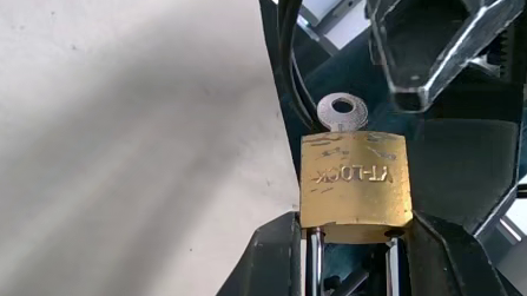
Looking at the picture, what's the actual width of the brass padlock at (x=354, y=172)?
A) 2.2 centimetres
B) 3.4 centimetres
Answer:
A
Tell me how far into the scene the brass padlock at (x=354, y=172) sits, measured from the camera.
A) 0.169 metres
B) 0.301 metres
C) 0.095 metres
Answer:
C
